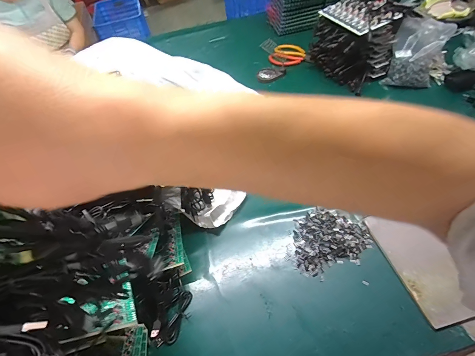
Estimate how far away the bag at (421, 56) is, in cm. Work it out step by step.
Opposite edges: (430, 18), (408, 87)
Actual size ≈ 17.0 cm
Apparent size = √((430 − 408)² + (87 − 18)²) = 72 px
Focal length ≈ 260 px
Distance = focal length × actual size ÷ apparent size = 260 × 17.0 ÷ 72 = 61.4 cm
